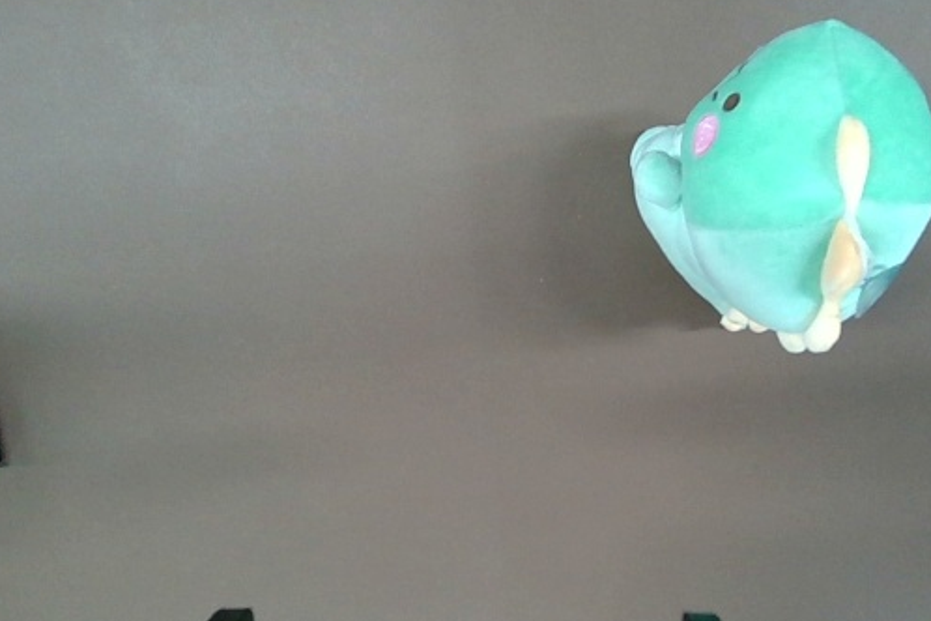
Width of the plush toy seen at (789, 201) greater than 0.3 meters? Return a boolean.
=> false
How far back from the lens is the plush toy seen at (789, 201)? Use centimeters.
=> Its depth is about 27.8 centimeters.
